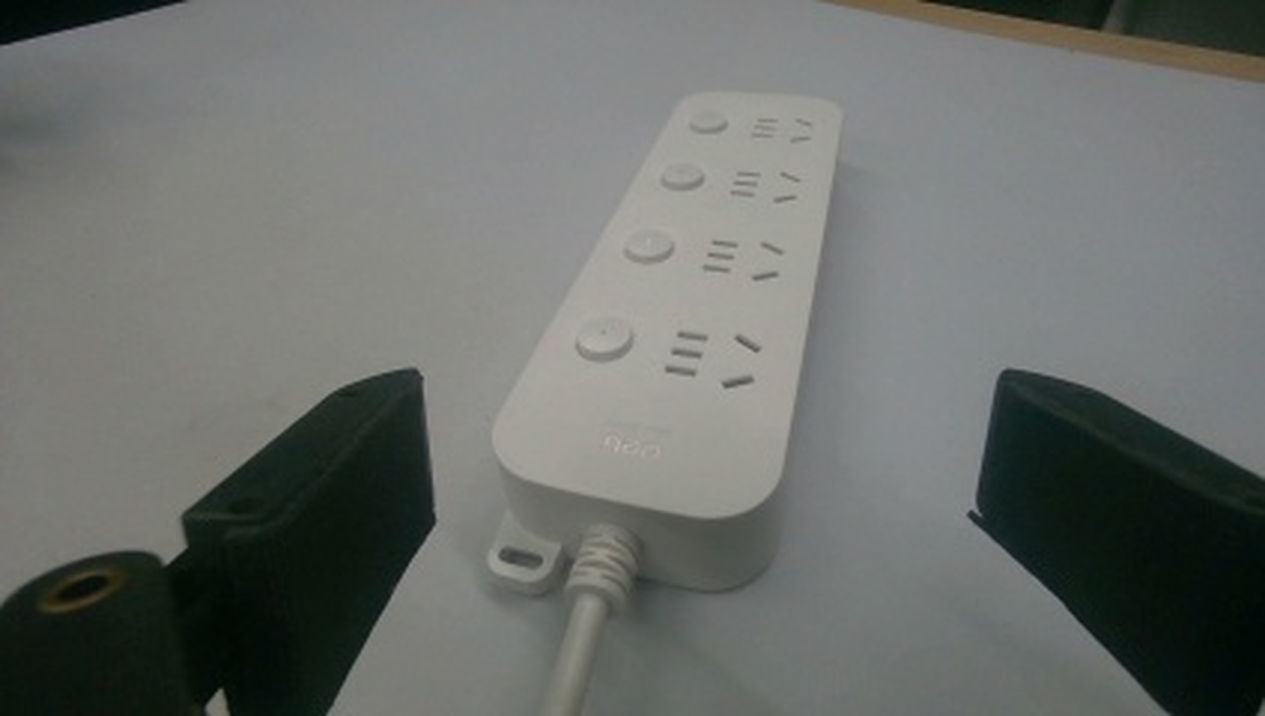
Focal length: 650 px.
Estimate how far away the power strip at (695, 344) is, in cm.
16.9
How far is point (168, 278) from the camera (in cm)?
25.5
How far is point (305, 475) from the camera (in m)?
0.068
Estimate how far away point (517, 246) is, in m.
0.257
